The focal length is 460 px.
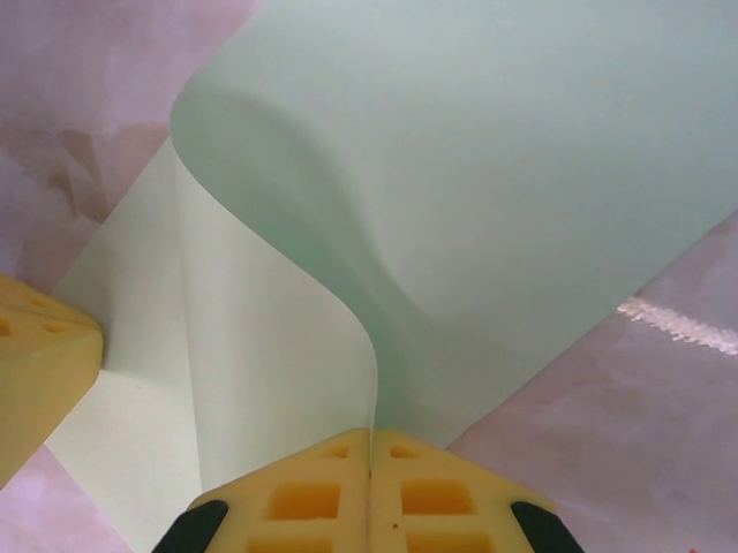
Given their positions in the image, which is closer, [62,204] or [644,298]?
[644,298]

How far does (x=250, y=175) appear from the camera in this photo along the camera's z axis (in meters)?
0.101

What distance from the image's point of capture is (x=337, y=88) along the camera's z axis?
0.095m

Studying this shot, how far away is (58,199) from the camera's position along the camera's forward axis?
4.47 inches

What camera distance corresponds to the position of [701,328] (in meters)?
0.086

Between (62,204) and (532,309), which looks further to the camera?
(62,204)

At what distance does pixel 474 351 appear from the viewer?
3.77 inches

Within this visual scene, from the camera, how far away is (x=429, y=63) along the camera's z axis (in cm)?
9.0

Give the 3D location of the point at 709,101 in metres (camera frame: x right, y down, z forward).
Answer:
(0.061, -0.032, 0.081)

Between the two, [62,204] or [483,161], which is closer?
[483,161]

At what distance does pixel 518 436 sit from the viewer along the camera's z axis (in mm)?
96

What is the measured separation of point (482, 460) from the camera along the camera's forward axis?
0.323ft

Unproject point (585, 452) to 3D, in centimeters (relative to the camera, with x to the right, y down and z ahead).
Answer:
(4.5, 3.5, 9.3)

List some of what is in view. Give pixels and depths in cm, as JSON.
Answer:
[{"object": "desk", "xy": [646, 392], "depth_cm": 8.9}]

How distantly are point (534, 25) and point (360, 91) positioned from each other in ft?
0.117

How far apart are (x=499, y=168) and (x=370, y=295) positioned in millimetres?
37

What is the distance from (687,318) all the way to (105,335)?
132 millimetres

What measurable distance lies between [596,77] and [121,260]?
0.112m
